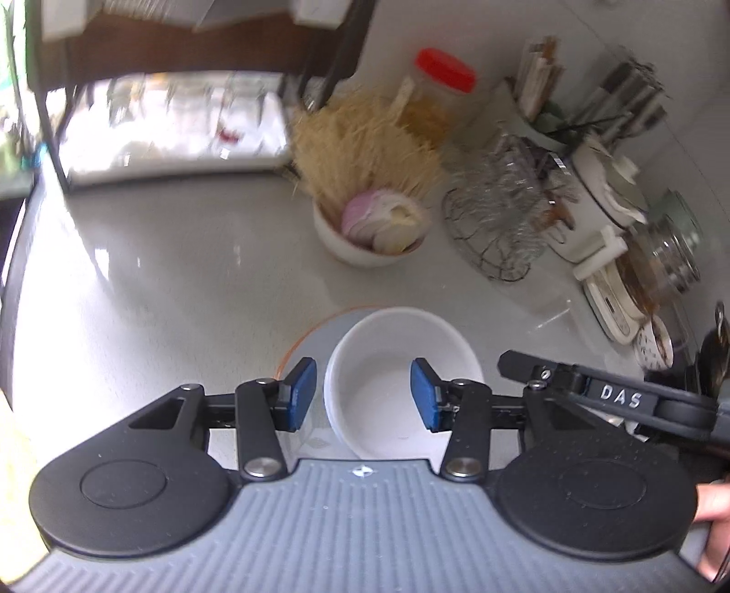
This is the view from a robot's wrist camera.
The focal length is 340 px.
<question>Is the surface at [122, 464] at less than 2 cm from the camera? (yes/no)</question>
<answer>No.</answer>
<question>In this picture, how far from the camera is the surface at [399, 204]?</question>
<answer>Looks like 29.3 cm.</answer>
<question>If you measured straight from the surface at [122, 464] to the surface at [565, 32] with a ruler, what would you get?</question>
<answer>The distance is about 71.4 cm.</answer>
